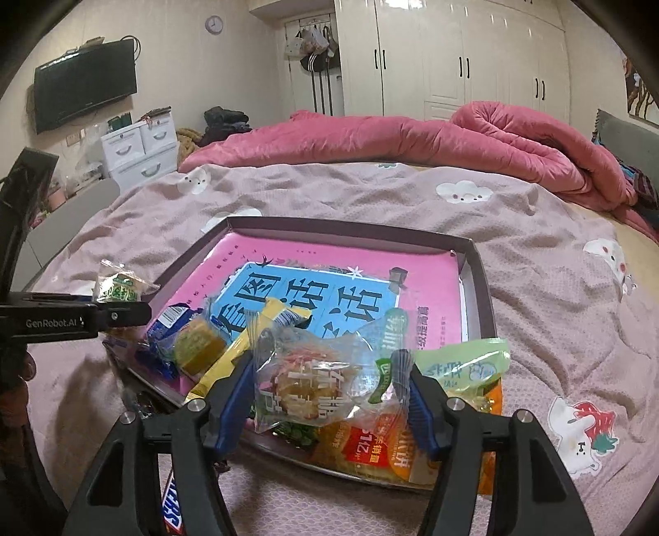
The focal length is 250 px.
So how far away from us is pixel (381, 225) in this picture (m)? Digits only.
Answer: 0.258
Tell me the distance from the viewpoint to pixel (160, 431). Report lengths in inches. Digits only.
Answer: 2.4
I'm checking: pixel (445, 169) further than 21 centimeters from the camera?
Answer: yep
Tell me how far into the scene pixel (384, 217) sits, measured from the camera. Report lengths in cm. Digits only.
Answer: 30.8
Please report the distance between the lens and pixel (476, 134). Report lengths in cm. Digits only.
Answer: 50.8
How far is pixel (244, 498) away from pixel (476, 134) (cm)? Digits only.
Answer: 81.8
